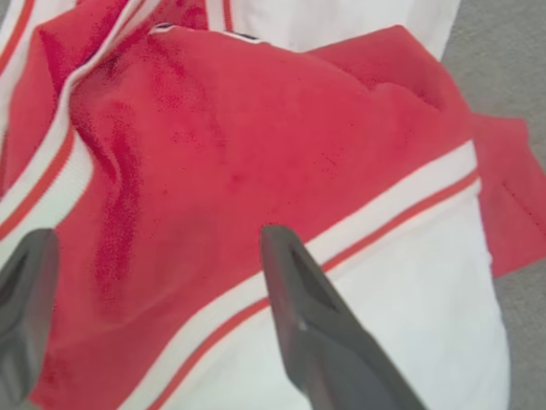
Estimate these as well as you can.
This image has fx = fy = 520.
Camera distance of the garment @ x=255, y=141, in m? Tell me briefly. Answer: Seen from the camera, the garment @ x=255, y=141 lies at a depth of 0.17 m.
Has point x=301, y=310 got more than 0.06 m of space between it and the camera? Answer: yes
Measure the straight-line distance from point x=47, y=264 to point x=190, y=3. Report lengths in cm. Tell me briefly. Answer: Straight-line distance, point x=47, y=264 to point x=190, y=3: 16 cm.
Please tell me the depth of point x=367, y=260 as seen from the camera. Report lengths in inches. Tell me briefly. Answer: The range from the camera to point x=367, y=260 is 7 in.
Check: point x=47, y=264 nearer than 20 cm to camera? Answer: yes
